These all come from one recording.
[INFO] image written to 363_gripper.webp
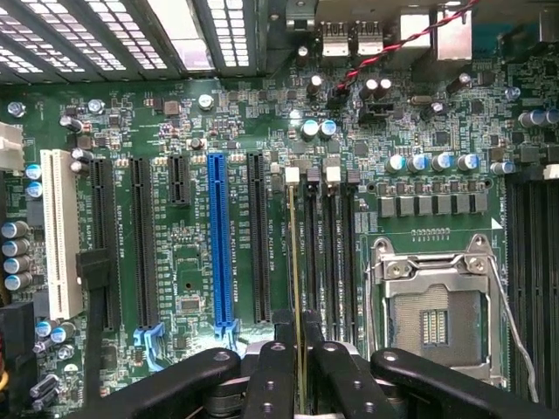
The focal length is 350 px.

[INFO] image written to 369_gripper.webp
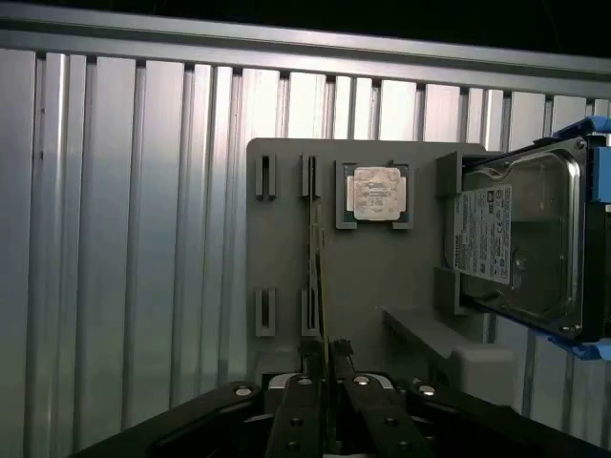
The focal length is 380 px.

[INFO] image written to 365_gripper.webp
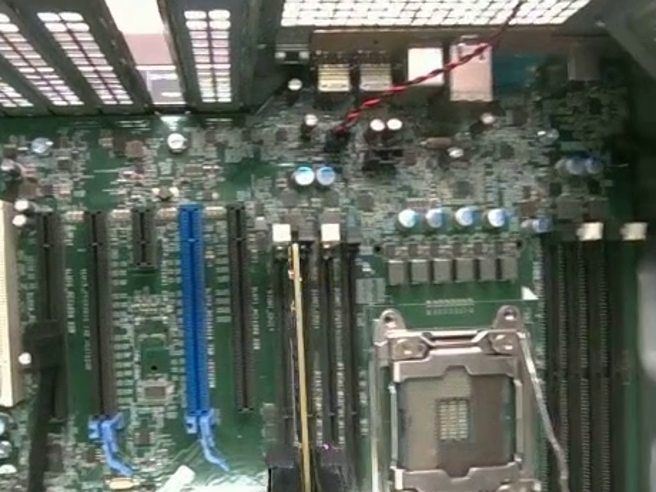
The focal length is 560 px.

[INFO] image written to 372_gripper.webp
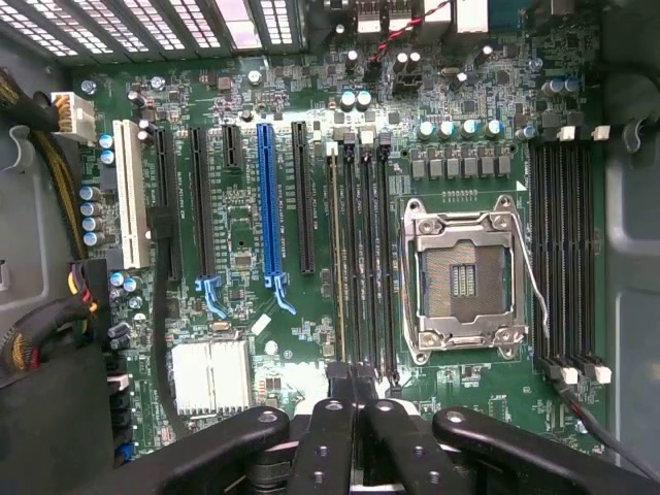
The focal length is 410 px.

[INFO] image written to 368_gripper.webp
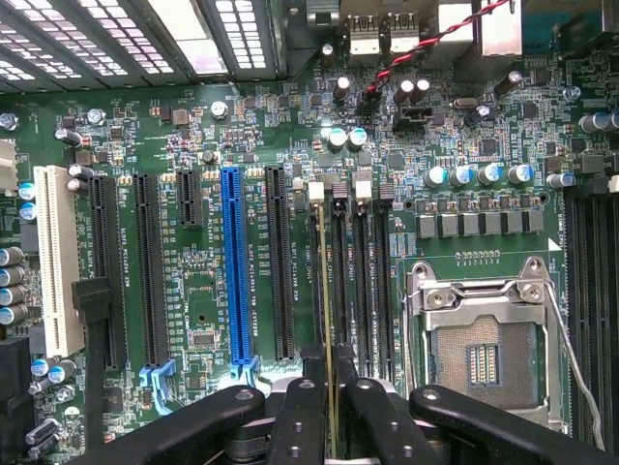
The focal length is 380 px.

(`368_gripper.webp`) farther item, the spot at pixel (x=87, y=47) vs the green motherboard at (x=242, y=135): The green motherboard at (x=242, y=135).
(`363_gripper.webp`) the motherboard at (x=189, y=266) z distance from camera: 0.188 m.
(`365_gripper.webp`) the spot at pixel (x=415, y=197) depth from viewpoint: 0.265 m.
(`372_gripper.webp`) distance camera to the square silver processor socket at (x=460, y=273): 0.251 m.
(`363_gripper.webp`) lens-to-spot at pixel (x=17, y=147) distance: 0.177 m.
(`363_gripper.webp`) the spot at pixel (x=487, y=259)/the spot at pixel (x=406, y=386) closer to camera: The spot at pixel (x=406, y=386).
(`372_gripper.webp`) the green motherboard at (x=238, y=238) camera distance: 0.251 m.
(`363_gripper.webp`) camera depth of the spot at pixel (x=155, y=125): 0.186 m.
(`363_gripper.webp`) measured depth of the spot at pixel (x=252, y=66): 0.176 m.
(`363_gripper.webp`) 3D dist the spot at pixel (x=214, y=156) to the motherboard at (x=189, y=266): 0.061 m.
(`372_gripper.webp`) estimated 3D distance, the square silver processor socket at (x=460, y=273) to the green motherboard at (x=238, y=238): 0.139 m.
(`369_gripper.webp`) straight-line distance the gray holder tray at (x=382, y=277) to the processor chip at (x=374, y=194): 0.071 m.
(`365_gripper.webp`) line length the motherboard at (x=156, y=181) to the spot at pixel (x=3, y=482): 0.150 m.
